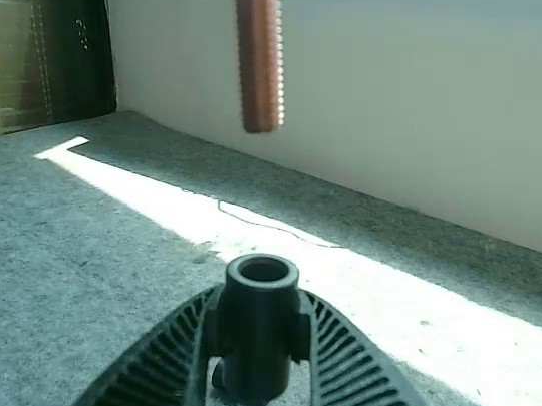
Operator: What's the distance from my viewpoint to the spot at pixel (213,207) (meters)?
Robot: It's 0.485 meters away.
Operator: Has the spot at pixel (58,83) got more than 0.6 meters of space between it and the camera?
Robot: Yes.
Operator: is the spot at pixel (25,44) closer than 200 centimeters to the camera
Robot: Yes.
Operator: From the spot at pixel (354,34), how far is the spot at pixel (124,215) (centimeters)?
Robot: 30.2 centimeters
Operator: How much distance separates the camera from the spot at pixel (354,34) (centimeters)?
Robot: Its depth is about 47.9 centimeters.
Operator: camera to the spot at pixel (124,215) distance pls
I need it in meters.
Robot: About 0.459 meters from the camera.
